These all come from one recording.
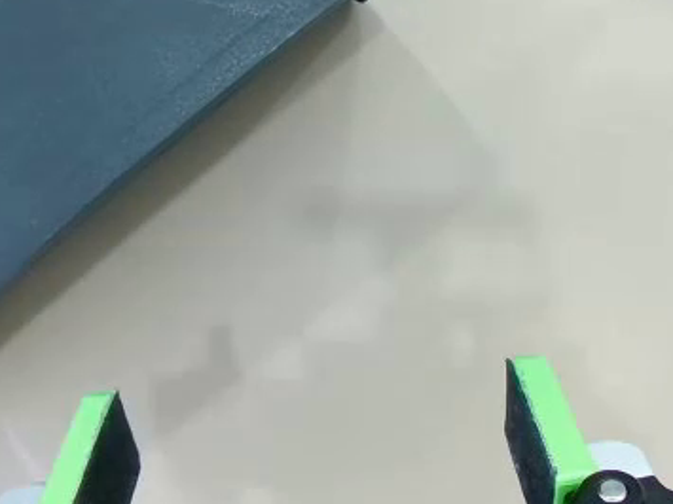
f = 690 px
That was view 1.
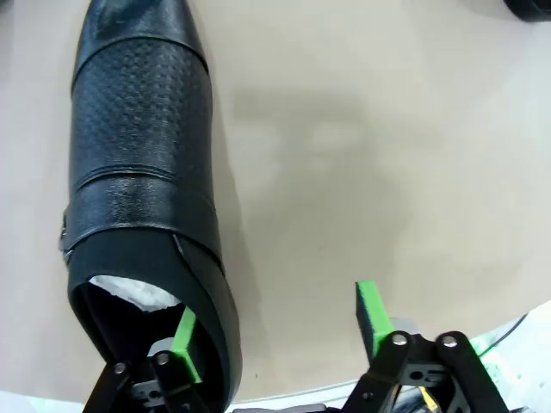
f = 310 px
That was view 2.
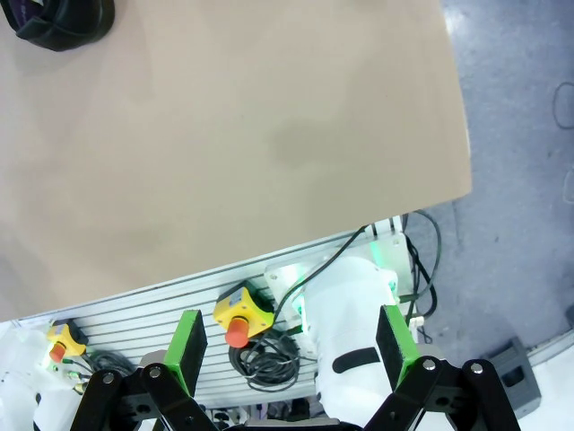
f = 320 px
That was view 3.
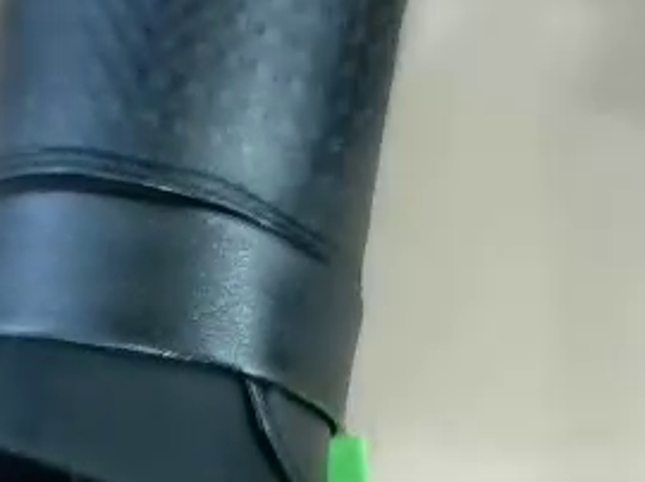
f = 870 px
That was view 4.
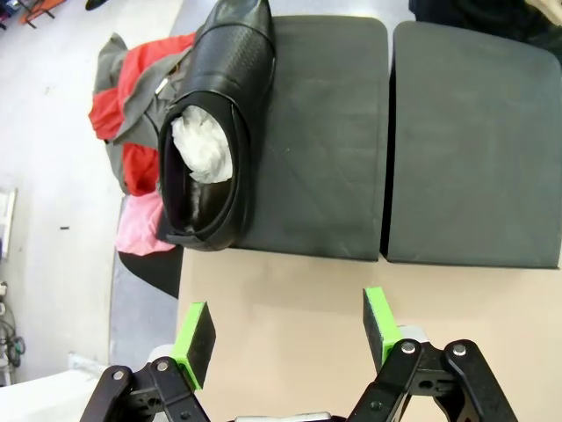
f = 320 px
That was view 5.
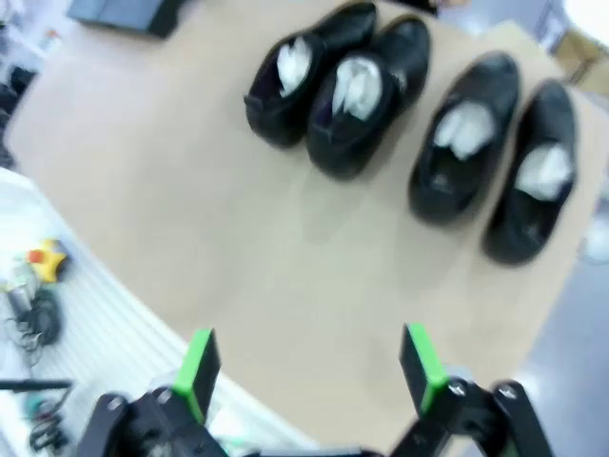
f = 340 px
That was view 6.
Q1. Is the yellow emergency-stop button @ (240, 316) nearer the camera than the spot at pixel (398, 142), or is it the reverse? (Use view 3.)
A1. The spot at pixel (398, 142), by the look of it.

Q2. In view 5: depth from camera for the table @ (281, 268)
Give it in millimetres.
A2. That's 380 millimetres.

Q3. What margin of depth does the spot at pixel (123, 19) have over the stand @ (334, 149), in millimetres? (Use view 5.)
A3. The spot at pixel (123, 19) sits 1448 millimetres further back.

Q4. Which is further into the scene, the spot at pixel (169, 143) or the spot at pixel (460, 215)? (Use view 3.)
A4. The spot at pixel (460, 215) is further.

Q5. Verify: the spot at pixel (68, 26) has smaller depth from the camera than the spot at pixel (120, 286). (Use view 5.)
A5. no

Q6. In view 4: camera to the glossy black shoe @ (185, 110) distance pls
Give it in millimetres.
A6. Approximately 115 millimetres.

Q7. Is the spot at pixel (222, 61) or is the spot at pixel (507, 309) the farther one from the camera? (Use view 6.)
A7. I think the spot at pixel (222, 61).

